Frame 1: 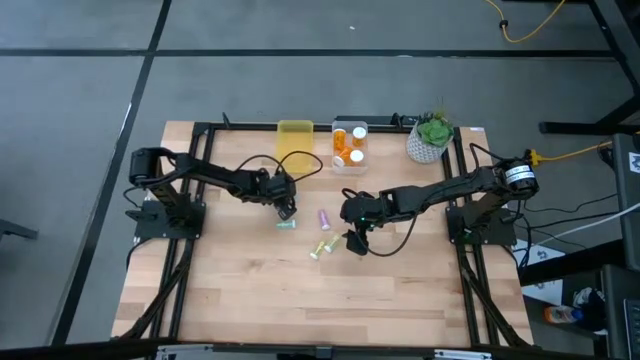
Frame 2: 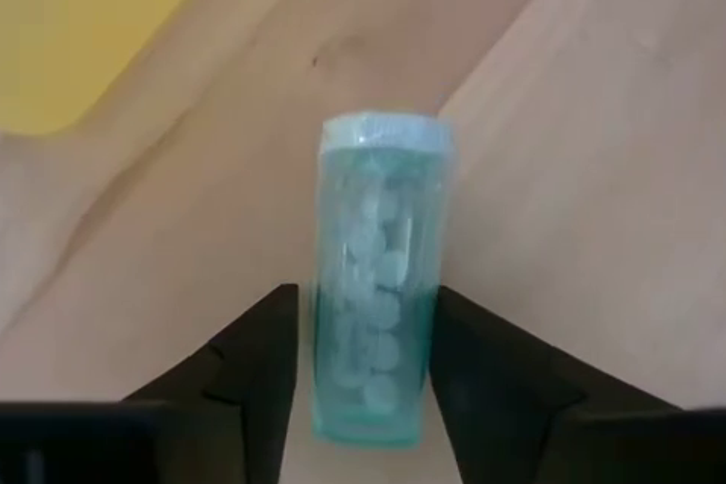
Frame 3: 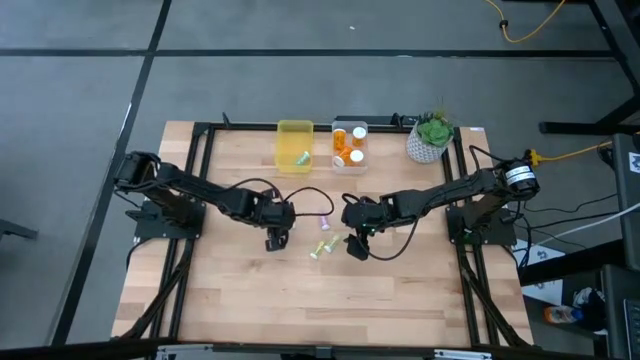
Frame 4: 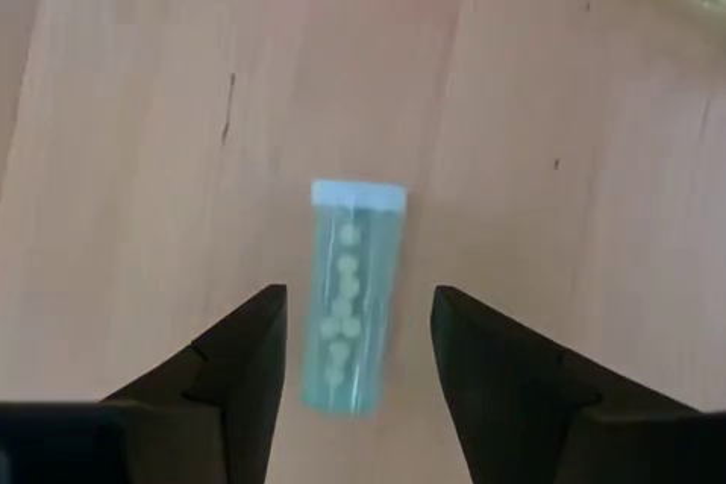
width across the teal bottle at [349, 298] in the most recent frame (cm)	2.5
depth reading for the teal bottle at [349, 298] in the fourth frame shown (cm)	15.0
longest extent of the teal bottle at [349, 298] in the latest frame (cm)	7.1
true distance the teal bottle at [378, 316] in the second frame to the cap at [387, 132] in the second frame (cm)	3.7
